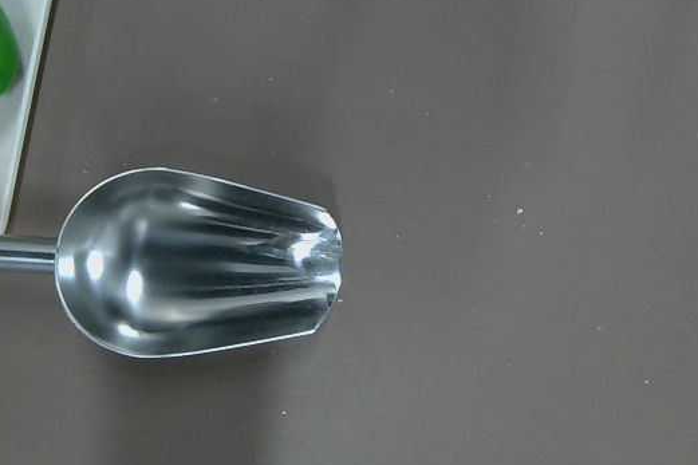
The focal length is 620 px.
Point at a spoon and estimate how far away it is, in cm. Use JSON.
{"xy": [173, 261], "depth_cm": 32.7}
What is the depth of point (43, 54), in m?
0.359
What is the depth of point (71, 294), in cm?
31.0
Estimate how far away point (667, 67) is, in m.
0.351
